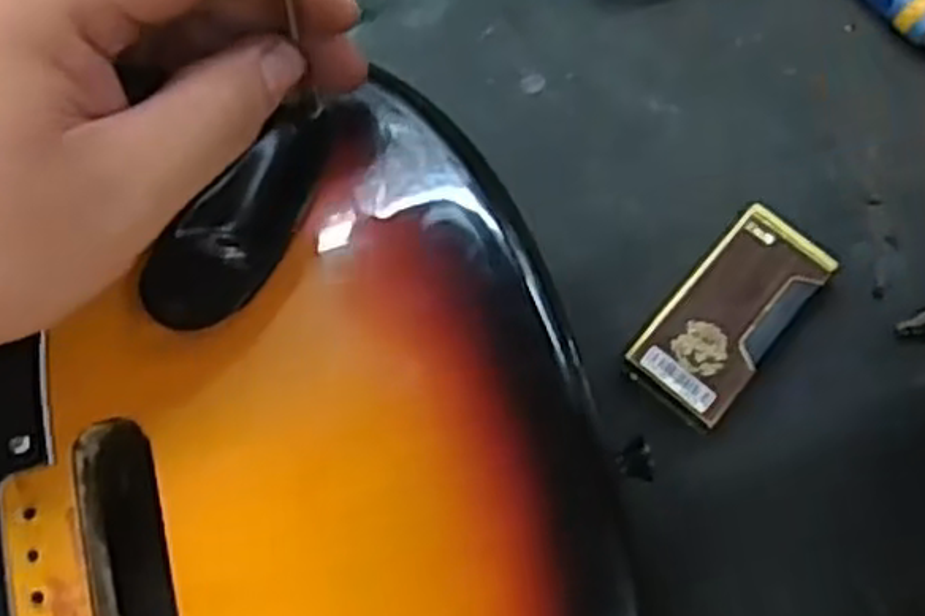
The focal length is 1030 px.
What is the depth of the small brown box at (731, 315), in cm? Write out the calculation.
Endpoints: (795, 228), (664, 398)
Real size ~ 6.8 cm
Size in the image = sqrt((795 - 664)**2 + (398 - 228)**2) = 215 px
Depth = focal length * real size / size in the image = 1030 * 6.8 / 215 = 32.6 cm
